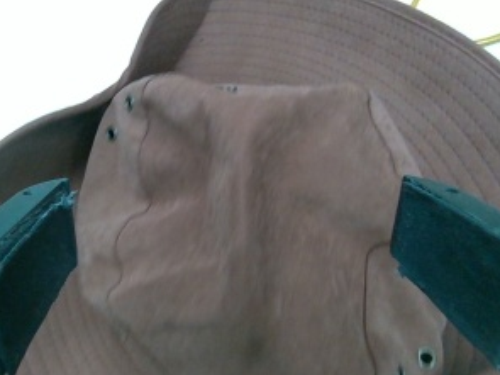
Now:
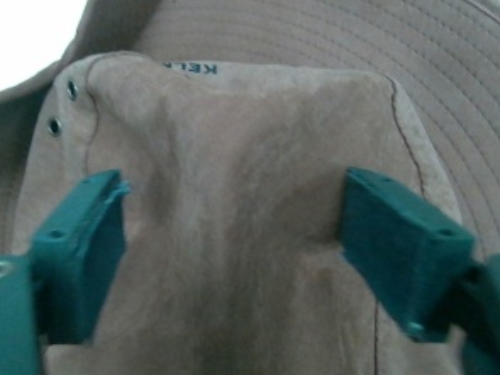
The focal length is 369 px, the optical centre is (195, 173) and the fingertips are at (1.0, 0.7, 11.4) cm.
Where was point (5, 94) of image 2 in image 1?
[72, 110]
